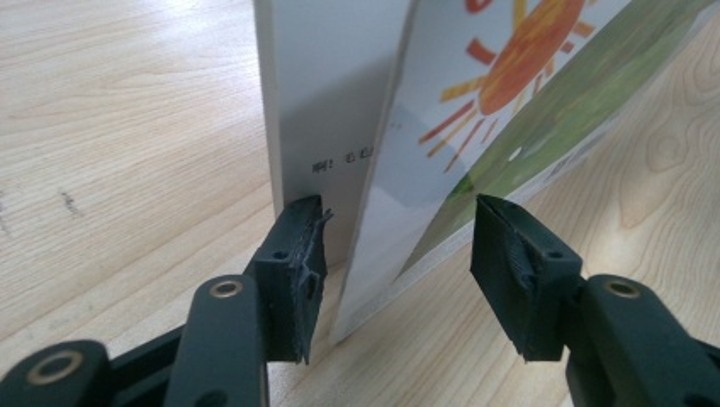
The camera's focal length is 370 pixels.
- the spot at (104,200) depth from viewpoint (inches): 5.9
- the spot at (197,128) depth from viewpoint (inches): 7.2
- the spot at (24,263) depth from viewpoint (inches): 5.2
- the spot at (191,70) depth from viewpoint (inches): 8.2
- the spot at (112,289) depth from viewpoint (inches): 5.1
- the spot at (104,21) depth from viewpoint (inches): 8.9
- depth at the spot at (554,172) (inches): 6.9
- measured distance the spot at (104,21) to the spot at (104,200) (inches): 5.7
